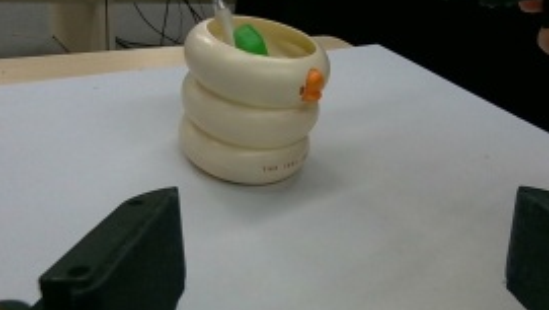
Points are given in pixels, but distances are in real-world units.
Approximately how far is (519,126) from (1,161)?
0.54m

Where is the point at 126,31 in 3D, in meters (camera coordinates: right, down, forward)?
(-0.694, -0.582, 2.182)

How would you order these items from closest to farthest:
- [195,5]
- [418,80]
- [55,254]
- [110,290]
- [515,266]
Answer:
1. [110,290]
2. [515,266]
3. [55,254]
4. [418,80]
5. [195,5]

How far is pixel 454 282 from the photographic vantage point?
0.28 metres

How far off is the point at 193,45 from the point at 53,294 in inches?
9.81

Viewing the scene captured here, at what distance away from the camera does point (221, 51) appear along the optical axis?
0.934 ft

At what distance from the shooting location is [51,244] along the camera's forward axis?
25.3cm

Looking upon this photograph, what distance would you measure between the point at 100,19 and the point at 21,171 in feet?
5.16

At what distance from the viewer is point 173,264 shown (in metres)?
0.09

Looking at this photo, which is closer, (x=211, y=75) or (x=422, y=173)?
(x=211, y=75)

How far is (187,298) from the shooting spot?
23.8 centimetres

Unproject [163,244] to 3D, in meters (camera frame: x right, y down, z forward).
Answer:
(-0.021, 0.017, 0.085)

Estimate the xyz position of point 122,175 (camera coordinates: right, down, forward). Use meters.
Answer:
(-0.105, 0.015, 0.316)

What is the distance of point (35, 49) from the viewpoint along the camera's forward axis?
200.7cm

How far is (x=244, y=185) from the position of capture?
331 millimetres

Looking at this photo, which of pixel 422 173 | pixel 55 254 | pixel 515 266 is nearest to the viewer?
pixel 515 266

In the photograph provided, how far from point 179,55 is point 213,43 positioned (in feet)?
0.97

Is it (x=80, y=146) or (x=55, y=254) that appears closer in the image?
(x=55, y=254)

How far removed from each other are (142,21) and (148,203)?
88.57 inches

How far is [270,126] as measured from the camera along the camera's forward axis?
0.983ft

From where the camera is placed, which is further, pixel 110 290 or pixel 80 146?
pixel 80 146

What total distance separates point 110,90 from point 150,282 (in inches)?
14.49

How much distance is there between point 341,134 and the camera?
0.43 metres
